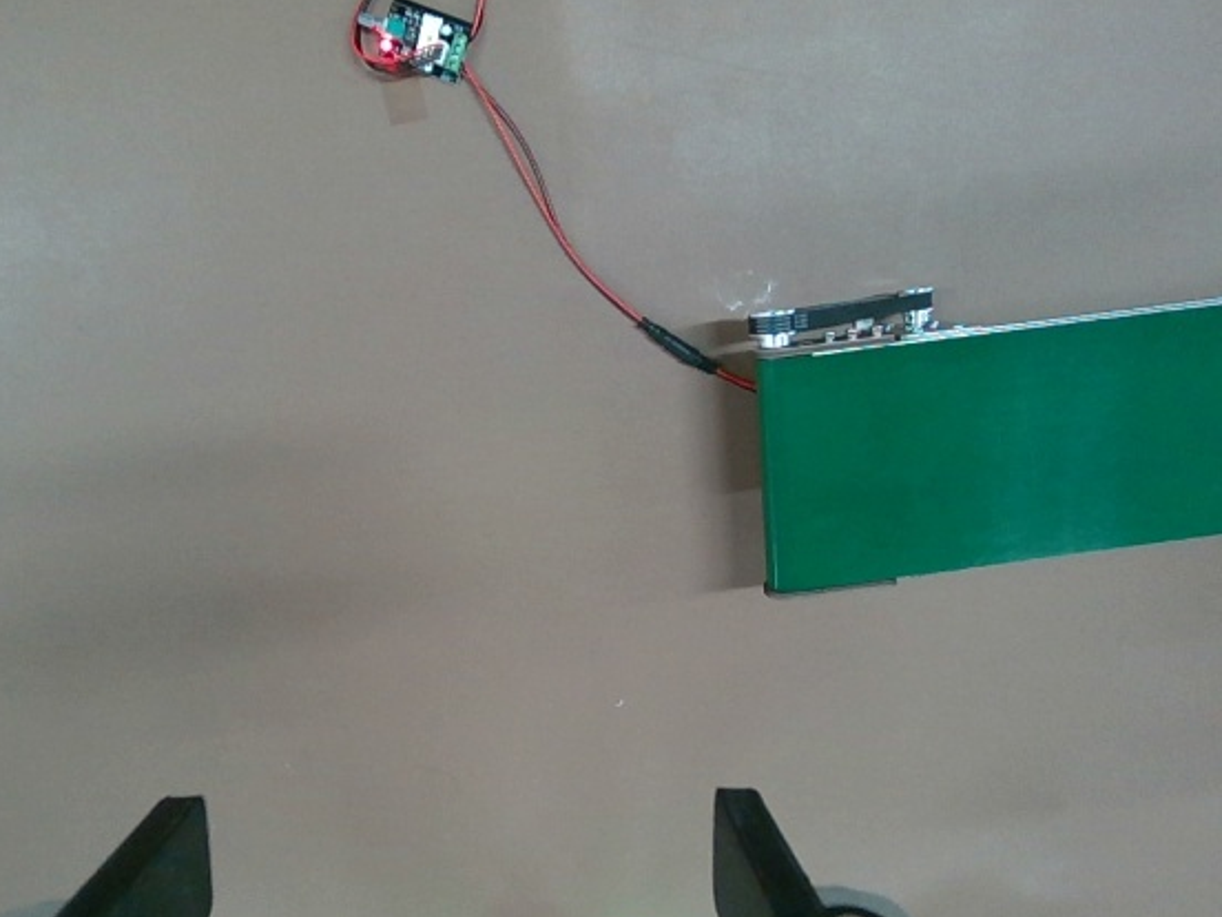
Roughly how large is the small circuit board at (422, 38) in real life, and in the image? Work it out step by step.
Physical size ≈ 5.1 cm
Edges: (381, 23), (464, 54)
Size in the image = √((464 - 381)² + (54 - 23)²) = 89 px
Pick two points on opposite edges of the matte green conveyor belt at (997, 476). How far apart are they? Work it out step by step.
Physical size ≈ 14.7 cm
Edges: (980, 328), (1007, 559)
Size in the image = √((1007 - 980)² + (559 - 328)²) = 233 px
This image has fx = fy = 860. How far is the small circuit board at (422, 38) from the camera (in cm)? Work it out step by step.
Depth = focal length × physical size / size in the image = 860 × 5.1 / 89 = 49.3 cm
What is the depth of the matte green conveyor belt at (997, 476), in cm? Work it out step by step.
Depth = focal length × physical size / size in the image = 860 × 14.7 / 233 = 54.3 cm
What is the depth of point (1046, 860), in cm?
69.0
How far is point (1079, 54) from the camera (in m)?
0.532
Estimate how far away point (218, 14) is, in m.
0.505
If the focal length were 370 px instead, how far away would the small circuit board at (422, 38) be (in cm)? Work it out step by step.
Depth = focal length × physical size / size in the image = 370 × 5.1 / 89 = 21.2 cm
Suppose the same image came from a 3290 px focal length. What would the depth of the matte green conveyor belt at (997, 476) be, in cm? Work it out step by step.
Depth = focal length × physical size / size in the image = 3290 × 14.7 / 233 = 207.6 cm
